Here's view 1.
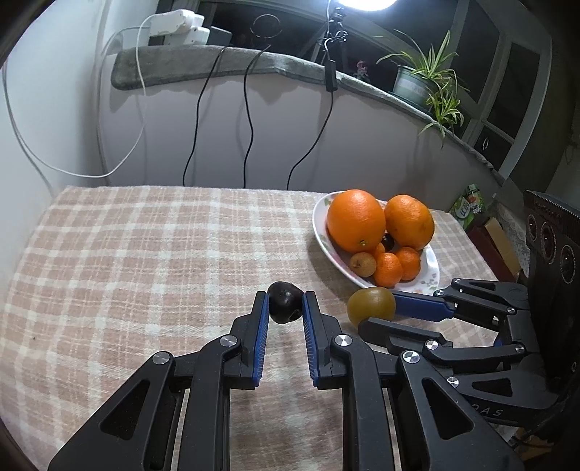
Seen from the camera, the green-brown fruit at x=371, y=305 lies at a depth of 128mm.
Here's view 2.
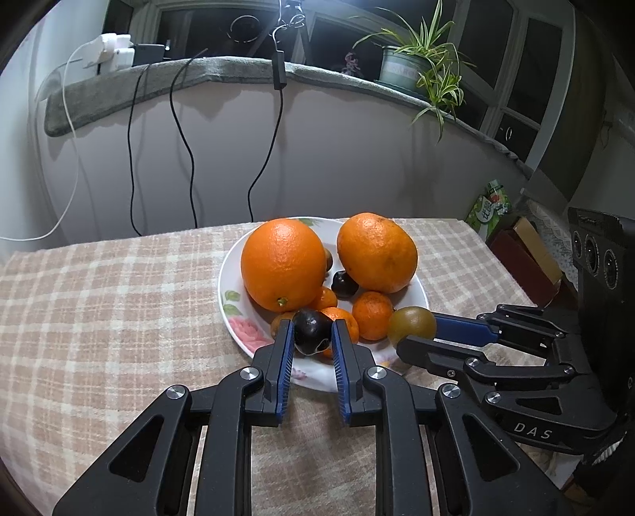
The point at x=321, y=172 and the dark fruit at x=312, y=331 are 404mm apart.
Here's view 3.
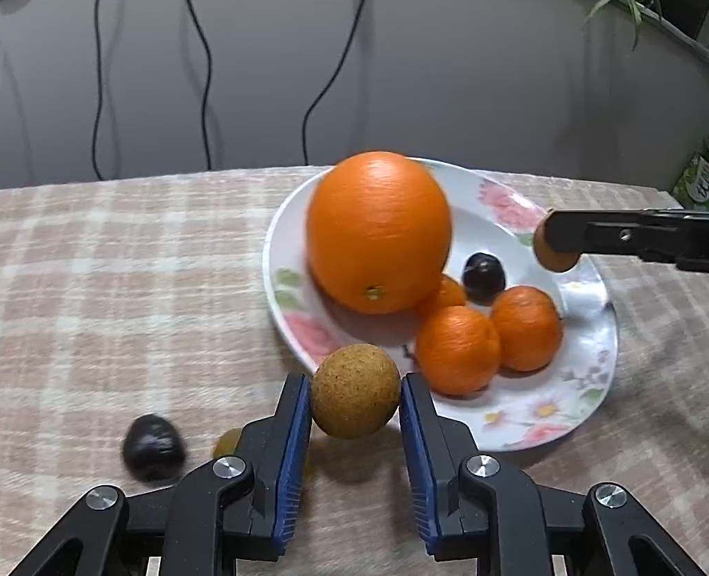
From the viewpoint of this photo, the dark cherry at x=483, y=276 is 210mm away.
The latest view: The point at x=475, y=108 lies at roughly 474mm from the camera.
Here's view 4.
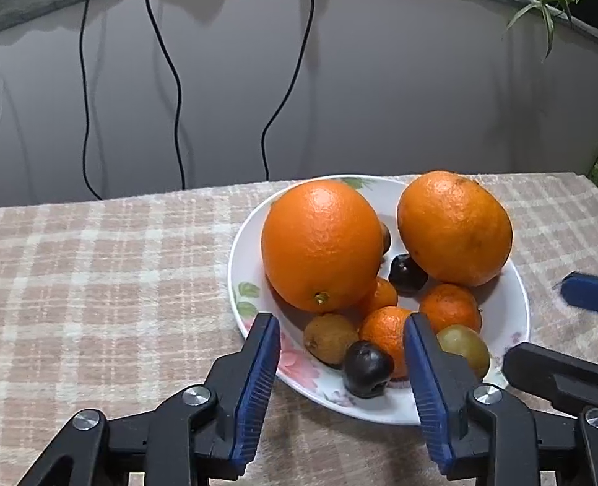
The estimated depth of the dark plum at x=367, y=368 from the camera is 154mm.
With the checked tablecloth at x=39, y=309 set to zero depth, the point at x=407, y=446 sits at -27mm.
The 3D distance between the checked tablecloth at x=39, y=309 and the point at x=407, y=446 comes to 226mm.
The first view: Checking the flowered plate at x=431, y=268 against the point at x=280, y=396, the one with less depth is the point at x=280, y=396.
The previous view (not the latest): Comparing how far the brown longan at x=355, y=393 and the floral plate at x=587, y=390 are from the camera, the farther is the floral plate.
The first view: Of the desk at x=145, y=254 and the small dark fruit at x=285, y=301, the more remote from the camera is the desk.
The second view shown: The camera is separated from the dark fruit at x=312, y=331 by 120mm.
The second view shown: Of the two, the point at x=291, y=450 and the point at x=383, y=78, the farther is the point at x=383, y=78.
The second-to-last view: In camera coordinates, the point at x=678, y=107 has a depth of 527mm.
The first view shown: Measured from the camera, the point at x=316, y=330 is 87mm away.
